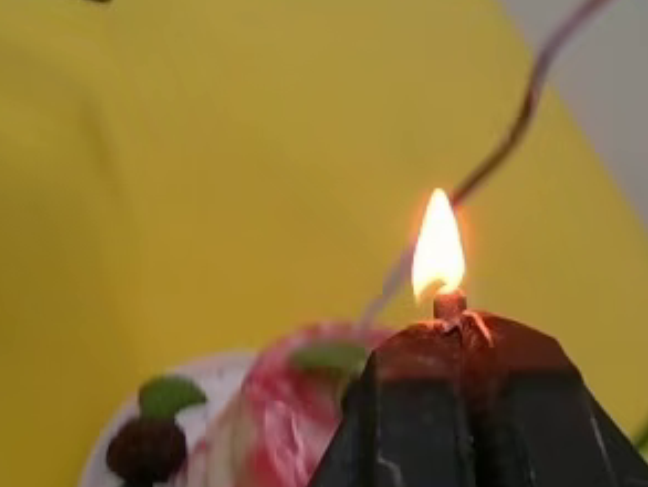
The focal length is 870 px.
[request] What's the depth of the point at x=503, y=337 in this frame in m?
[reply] I'd say 0.084 meters.
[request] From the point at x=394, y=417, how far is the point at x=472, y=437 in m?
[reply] 0.009 meters or so.
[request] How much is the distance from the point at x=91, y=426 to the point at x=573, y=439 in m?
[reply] Roughly 0.196 meters in a straight line.
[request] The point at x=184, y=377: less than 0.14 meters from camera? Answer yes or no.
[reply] No.
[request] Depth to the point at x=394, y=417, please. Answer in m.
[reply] 0.073 meters.
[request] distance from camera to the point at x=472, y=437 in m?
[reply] That's 0.077 meters.
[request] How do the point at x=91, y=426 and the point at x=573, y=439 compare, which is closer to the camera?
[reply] I'd say the point at x=573, y=439.
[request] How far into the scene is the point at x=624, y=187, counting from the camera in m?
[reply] Roughly 0.487 meters from the viewpoint.
